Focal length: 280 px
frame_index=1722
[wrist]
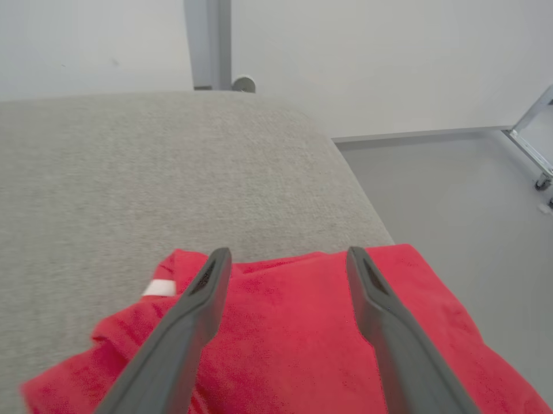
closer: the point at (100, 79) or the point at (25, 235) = point at (25, 235)
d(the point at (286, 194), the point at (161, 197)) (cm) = 10.1
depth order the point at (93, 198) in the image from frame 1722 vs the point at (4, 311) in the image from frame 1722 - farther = point at (93, 198) in the image from frame 1722
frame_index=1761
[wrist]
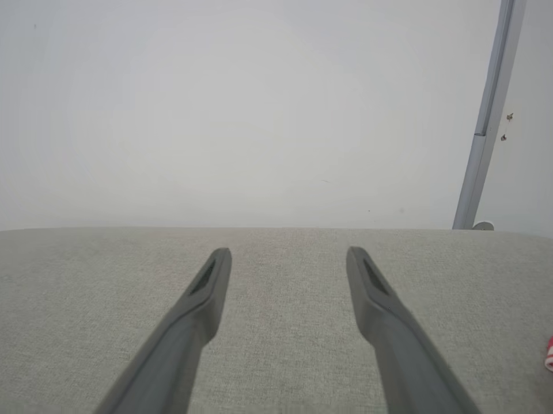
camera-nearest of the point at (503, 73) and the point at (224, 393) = point at (224, 393)
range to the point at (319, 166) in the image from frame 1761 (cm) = 53.8
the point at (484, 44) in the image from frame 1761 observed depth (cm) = 42.5
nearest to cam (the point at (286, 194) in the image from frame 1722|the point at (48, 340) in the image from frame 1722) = point at (48, 340) in the image from frame 1722
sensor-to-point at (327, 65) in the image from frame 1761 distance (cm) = 46.7
